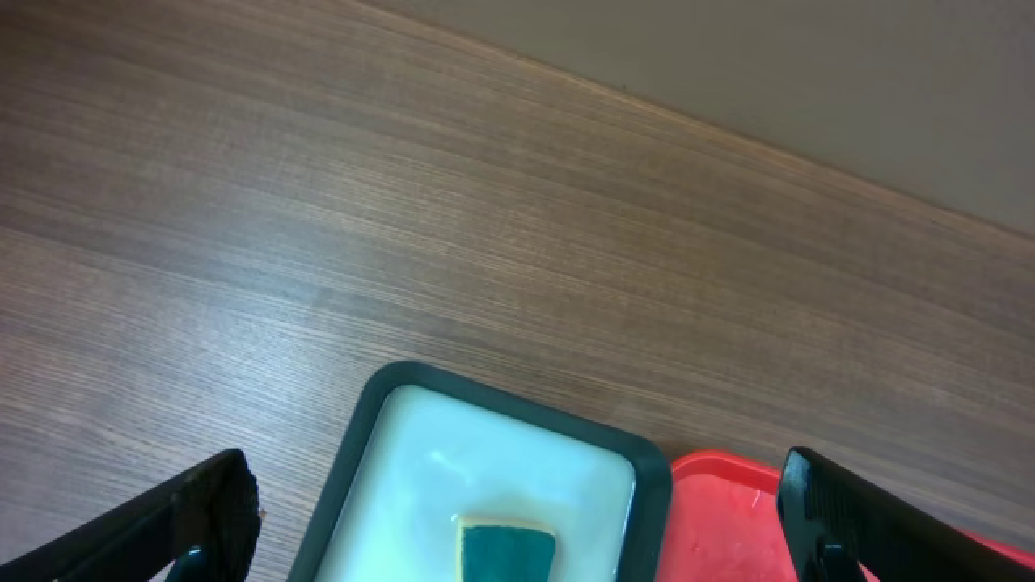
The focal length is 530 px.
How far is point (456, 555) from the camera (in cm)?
31.0
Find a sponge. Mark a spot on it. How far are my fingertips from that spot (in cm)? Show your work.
Where the fingertips would meet: pixel (513, 478), depth ≈ 9.5 cm
Sponge: pixel (505, 548), depth ≈ 28.8 cm
Forward = object depth - fingertip depth = 28.8 - 9.5 = 19.3 cm
Right of the fingertips ≈ -0.7 cm
Down from the fingertips ≈ 10.8 cm
Distance = √(forward² + right² + down²) = √(19.3² + (-0.7)² + 10.8²) = 22.1 cm
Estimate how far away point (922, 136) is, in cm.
39.7
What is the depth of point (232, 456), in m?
0.089
